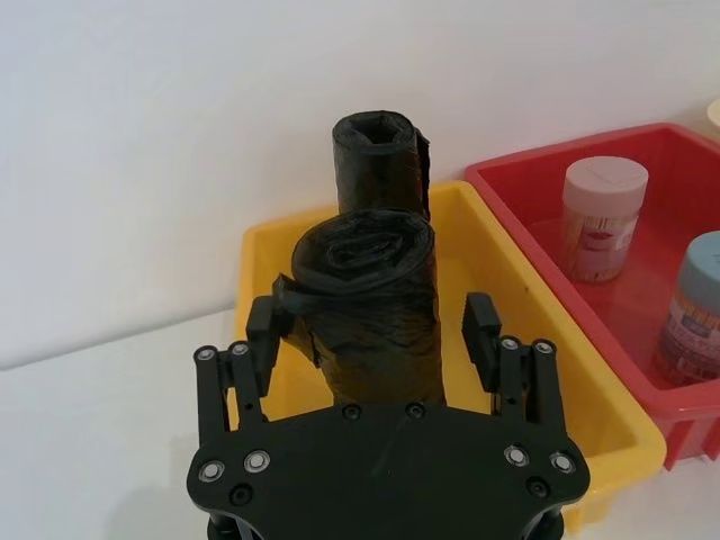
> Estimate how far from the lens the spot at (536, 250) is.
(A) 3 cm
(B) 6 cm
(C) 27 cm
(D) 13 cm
C
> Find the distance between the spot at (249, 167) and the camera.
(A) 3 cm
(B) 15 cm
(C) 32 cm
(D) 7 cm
C
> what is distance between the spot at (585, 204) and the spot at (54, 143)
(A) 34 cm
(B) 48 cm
A
